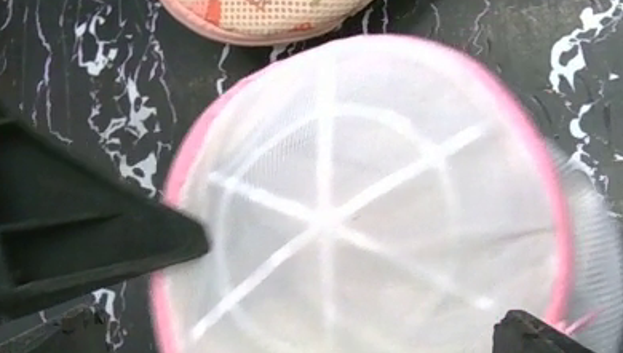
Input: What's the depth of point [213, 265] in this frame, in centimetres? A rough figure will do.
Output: 24 centimetres
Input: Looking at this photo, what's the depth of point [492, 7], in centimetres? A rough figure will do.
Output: 35 centimetres
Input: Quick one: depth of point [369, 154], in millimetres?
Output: 233 millimetres
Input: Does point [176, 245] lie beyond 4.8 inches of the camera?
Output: yes
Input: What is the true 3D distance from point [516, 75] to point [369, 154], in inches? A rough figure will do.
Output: 5 inches
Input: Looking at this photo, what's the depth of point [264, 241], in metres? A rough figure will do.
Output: 0.23 metres
